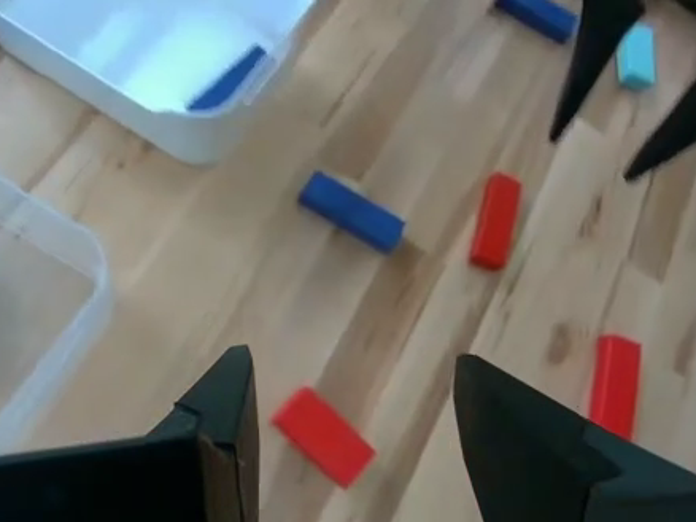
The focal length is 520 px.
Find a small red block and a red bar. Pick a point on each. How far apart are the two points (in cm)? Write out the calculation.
Small red block: at (313, 427), depth ≈ 31.4 cm
Red bar: at (618, 350), depth ≈ 39.2 cm
Difference across the image ≈ 23.1 cm
Depth difference = 39.2 − 31.4 = 7.8 cm
Distance = √(difference across the image² + depth difference²) = √(23.1² + 7.8²) = 24.4 cm
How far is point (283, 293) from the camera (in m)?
0.355
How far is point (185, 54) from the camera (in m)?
0.374
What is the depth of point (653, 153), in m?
0.258
